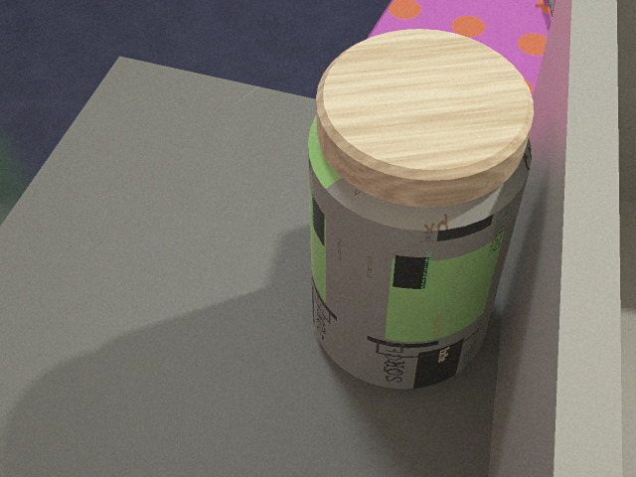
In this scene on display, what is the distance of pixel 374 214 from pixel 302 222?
5.06 inches

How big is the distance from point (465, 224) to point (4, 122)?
58.48 inches

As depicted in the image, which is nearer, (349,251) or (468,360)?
(349,251)

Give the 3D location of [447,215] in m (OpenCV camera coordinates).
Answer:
(0.036, -0.006, 0.243)

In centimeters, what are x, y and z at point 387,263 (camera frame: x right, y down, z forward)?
(2.0, 0.7, 25.8)

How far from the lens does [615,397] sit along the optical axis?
187 millimetres

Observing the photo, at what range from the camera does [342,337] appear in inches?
11.98

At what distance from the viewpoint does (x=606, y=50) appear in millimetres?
256

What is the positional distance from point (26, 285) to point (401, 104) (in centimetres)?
18.7

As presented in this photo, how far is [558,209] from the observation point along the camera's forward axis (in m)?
0.23

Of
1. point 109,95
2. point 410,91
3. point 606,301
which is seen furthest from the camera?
point 109,95

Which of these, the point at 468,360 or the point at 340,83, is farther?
the point at 468,360

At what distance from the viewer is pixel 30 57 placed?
5.552 feet

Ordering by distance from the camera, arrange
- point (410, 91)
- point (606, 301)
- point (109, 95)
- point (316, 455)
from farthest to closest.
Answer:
1. point (109, 95)
2. point (316, 455)
3. point (410, 91)
4. point (606, 301)

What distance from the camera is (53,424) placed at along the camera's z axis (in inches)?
12.40

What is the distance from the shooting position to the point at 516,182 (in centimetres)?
25.1

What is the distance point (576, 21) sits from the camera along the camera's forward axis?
264 millimetres

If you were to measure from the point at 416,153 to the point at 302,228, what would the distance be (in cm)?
14.1

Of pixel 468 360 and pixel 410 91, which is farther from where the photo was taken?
pixel 468 360

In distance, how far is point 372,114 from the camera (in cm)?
24.3

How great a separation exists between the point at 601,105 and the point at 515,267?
0.09 m

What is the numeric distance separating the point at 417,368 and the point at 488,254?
60 mm

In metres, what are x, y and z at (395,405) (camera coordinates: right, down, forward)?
(0.028, 0.061, 0.318)
